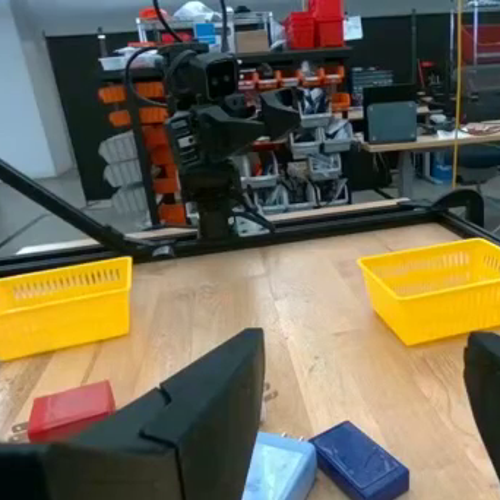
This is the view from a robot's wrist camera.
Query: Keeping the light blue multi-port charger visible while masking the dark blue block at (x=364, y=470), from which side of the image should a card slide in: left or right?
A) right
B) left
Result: A
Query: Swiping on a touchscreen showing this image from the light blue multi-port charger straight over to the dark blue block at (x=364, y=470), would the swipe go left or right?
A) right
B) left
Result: A
